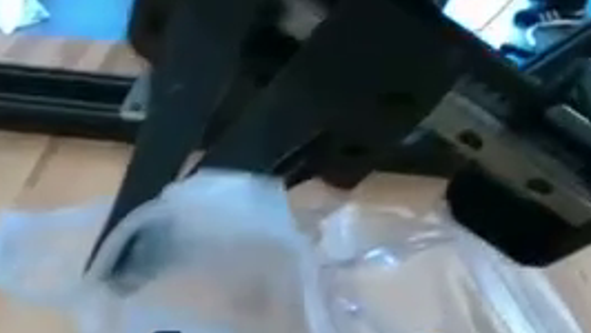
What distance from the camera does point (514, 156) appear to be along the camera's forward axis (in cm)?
17.9

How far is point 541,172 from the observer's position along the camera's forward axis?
17.9 centimetres

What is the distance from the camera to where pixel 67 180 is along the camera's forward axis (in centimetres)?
48.0

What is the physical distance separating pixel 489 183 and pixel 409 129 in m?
0.045

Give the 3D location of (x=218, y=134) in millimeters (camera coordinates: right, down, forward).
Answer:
(-17, -7, 159)

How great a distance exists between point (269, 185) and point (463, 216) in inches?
2.70

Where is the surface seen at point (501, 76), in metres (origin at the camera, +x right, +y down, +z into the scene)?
(0.047, -0.020, 0.174)

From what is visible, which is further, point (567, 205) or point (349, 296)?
point (349, 296)

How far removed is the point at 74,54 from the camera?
2.097 feet

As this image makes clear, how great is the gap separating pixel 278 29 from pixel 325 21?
0.053ft

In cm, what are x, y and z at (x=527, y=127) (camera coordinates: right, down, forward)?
(5.5, -0.9, 17.9)

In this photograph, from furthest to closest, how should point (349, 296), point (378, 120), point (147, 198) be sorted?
point (349, 296) → point (378, 120) → point (147, 198)

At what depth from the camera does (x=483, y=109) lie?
0.583 feet

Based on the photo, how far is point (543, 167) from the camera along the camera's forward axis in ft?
0.585

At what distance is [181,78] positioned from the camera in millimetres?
150

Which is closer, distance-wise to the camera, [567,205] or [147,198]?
[147,198]

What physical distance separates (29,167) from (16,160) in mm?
12

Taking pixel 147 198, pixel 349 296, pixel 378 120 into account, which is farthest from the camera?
pixel 349 296

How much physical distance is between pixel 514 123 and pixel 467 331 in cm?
24.0

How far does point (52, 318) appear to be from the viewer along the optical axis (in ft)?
1.196

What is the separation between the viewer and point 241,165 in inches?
5.93

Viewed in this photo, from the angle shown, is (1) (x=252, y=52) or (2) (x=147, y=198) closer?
(2) (x=147, y=198)

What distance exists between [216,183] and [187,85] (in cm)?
2.1
